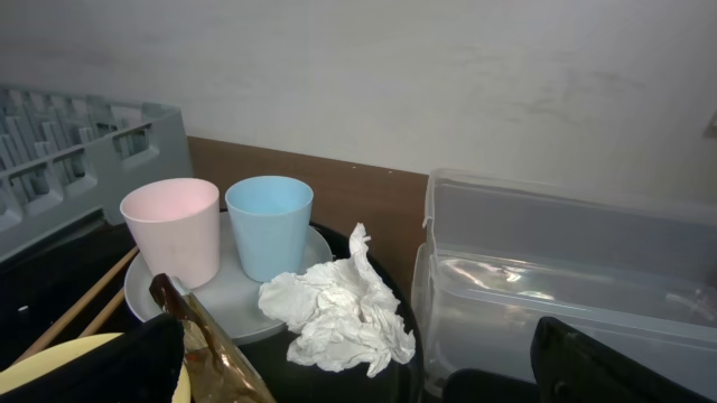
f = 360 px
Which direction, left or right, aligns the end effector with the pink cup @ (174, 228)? Left.
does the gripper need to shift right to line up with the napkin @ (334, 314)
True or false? False.
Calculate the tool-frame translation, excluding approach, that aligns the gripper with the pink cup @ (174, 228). Left by 5.8 inches / down by 2.8 inches.
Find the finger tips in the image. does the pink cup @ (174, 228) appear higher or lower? Higher.
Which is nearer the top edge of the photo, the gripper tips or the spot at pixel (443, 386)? The gripper tips.
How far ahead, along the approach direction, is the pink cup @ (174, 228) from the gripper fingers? 7.1 inches.
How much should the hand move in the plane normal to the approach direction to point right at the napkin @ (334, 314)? Left by 0.7 inches / down by 5.2 inches.
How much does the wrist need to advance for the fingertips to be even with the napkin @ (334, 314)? 6.1 inches.
